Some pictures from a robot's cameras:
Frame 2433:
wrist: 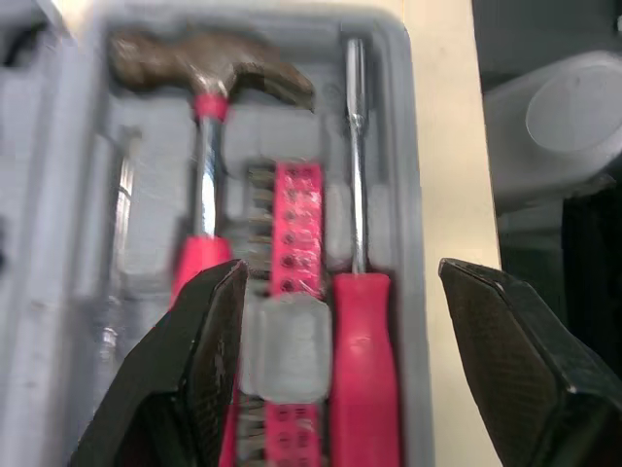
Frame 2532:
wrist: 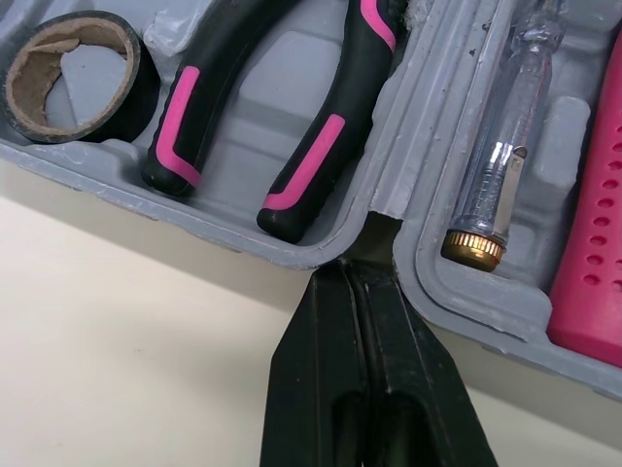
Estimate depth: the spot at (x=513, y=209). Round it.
9 cm from the camera.

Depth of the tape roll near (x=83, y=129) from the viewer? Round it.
Roughly 10 cm from the viewpoint.

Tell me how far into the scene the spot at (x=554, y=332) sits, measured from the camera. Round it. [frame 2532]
Roughly 8 cm.

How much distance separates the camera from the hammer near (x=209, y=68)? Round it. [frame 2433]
I'd estimate 14 cm.

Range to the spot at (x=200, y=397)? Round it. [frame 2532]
Close to 9 cm.

